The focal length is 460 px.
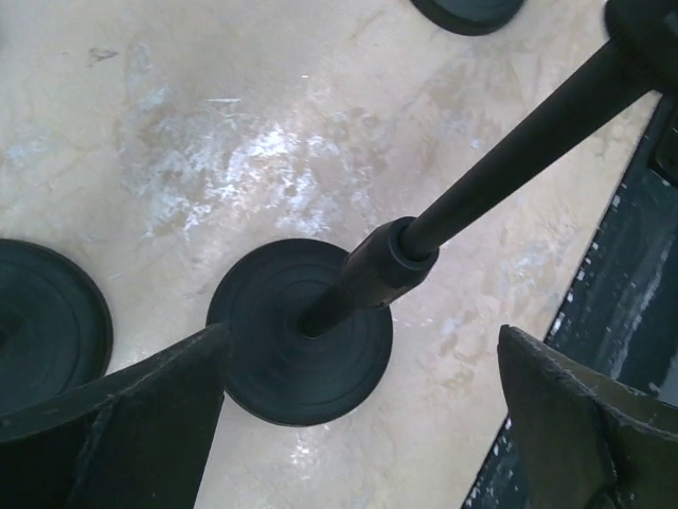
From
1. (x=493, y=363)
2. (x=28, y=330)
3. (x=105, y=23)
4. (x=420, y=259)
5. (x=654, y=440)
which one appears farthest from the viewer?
(x=493, y=363)

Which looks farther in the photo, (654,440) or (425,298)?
(425,298)

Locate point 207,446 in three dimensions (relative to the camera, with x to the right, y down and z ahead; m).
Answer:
(-0.036, 0.052, 0.127)

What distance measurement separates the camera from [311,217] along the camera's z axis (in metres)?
0.299

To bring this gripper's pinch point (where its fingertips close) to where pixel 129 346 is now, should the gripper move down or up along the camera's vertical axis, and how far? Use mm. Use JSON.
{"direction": "down", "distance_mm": 27}

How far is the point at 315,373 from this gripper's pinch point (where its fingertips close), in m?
0.140

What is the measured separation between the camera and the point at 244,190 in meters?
0.291

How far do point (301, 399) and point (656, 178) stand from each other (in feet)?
1.097

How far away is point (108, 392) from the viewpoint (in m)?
0.092

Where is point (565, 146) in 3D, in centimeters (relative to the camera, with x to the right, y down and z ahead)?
(4.2, -2.0, 8.1)

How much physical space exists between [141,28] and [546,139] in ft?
0.923

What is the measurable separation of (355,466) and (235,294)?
5.34 inches

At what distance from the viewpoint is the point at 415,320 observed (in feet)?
1.012

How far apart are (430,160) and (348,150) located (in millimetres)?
60

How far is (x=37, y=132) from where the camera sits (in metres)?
0.272

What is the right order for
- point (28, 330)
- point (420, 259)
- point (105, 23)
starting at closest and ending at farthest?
point (420, 259), point (28, 330), point (105, 23)

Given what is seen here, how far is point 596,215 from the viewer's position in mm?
344

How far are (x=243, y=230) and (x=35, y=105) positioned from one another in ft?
0.428

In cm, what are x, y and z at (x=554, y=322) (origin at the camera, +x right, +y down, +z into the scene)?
(16.4, 5.2, 32.9)

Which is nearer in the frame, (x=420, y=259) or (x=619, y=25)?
(x=619, y=25)

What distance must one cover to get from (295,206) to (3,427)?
23.0cm

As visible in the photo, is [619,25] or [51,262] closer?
[619,25]

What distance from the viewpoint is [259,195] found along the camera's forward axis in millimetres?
293

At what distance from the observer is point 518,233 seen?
329 mm

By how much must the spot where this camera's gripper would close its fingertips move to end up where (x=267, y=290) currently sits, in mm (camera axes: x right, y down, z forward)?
(-50, -4, 129)

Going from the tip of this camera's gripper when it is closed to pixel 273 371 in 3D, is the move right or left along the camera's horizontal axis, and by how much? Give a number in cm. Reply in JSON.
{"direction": "left", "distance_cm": 4.6}

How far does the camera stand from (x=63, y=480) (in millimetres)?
73
